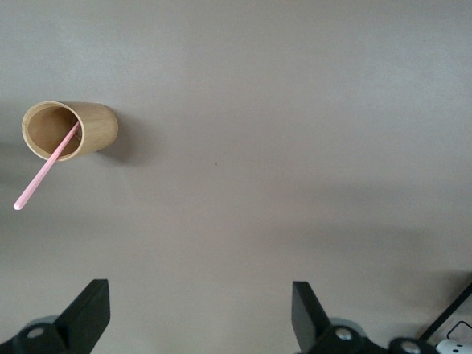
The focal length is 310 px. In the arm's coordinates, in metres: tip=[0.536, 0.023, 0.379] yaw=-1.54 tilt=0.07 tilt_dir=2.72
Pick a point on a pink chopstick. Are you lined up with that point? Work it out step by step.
Pink chopstick: pixel (19, 203)
Spot straight below the gripper: (222, 170)
Gap right in the picture ~ -0.221 m
Gap up in the picture ~ -0.003 m
Picture right, in the arm's axes = (cos(yaw), sin(yaw)) = (cos(-1.54), sin(-1.54)) = (0.031, -1.000)
Picture up, in the arm's axes = (-sin(yaw), cos(yaw)) = (1.000, 0.031)
Move = gap right * picture right + gap up * picture up = -0.221 * (0.031, -1.000) + (-0.003) * (1.000, 0.031) = (-0.010, 0.221) m
New position = tip + move = (0.536, 0.023) + (-0.010, 0.221) = (0.526, 0.244) m
Distance to move = sqrt((-0.010)**2 + 0.221**2) = 0.221 m
Lined up (within 0.02 m)? 0.221 >= 0.02, so no
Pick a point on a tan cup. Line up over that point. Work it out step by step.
Tan cup: pixel (48, 121)
Spot straight below the gripper: (222, 170)
Gap right in the picture ~ -0.250 m
Gap up in the picture ~ 0.088 m
Picture right, in the arm's axes = (cos(yaw), sin(yaw)) = (cos(-1.54), sin(-1.54)) = (0.031, -1.000)
Picture up, in the arm's axes = (-sin(yaw), cos(yaw)) = (1.000, 0.031)
Move = gap right * picture right + gap up * picture up = -0.250 * (0.031, -1.000) + 0.088 * (1.000, 0.031) = (0.080, 0.253) m
New position = tip + move = (0.536, 0.023) + (0.080, 0.253) = (0.616, 0.276) m
Distance to move = sqrt(0.080**2 + 0.253**2) = 0.265 m
Already lined up (within 0.02 m)? 0.265 >= 0.02, so no
